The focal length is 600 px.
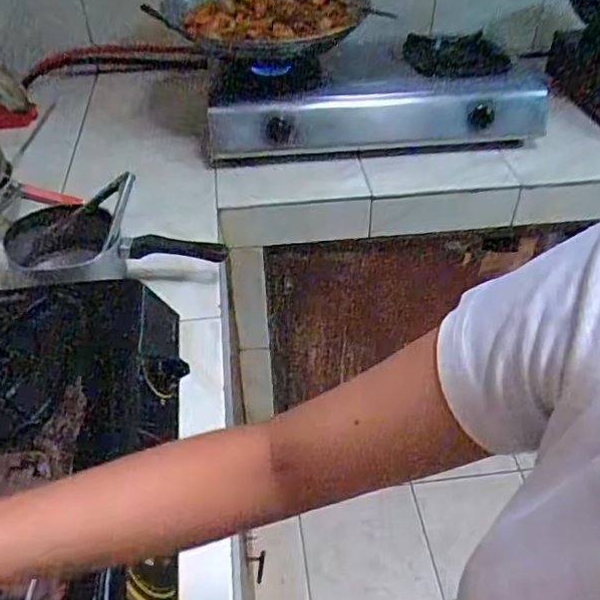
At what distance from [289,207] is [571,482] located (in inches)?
36.11

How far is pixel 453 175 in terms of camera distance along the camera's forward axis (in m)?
1.160

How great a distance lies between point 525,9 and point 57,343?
1243 mm

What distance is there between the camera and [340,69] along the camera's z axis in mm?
1348

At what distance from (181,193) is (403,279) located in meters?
0.504

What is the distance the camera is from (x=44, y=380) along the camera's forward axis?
65.8cm

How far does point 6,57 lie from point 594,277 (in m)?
1.577

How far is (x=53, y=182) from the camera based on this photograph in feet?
4.474

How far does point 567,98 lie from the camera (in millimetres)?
1261

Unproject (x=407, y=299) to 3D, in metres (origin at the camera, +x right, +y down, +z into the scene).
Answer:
(0.241, -0.001, 1.336)

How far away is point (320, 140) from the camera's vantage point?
1.187 metres

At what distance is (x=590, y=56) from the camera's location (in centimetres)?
129.0

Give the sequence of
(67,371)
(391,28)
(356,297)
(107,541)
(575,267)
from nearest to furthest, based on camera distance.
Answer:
1. (575,267)
2. (107,541)
3. (67,371)
4. (356,297)
5. (391,28)

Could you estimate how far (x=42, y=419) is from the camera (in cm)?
62.3

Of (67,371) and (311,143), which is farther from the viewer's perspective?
(311,143)

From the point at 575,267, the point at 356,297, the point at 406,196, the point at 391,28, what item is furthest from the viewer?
the point at 391,28

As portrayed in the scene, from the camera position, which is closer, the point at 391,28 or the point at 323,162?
the point at 323,162

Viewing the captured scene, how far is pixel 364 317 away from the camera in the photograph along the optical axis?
1355 millimetres

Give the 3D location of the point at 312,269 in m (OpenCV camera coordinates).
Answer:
(0.026, -0.064, 1.249)

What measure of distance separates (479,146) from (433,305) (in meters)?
0.356

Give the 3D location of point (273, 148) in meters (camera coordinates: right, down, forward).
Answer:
(-0.052, -0.296, 1.172)

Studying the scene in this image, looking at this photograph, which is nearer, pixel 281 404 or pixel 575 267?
pixel 575 267

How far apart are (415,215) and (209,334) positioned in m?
0.512
